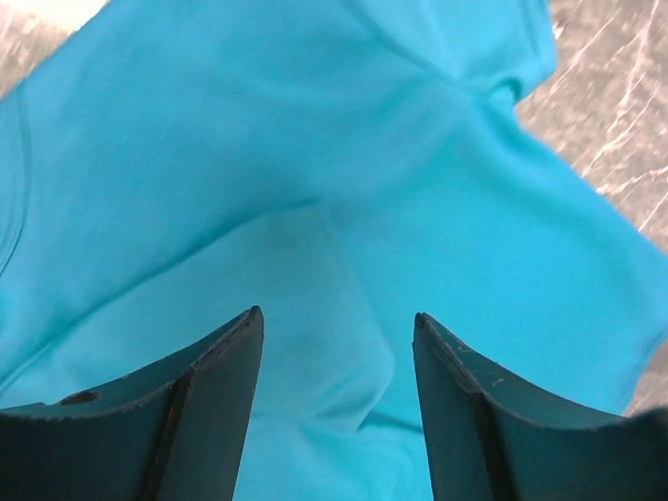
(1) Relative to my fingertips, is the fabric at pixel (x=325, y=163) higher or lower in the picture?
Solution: higher
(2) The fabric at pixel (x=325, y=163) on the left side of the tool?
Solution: yep
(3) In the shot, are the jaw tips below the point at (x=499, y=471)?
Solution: nope
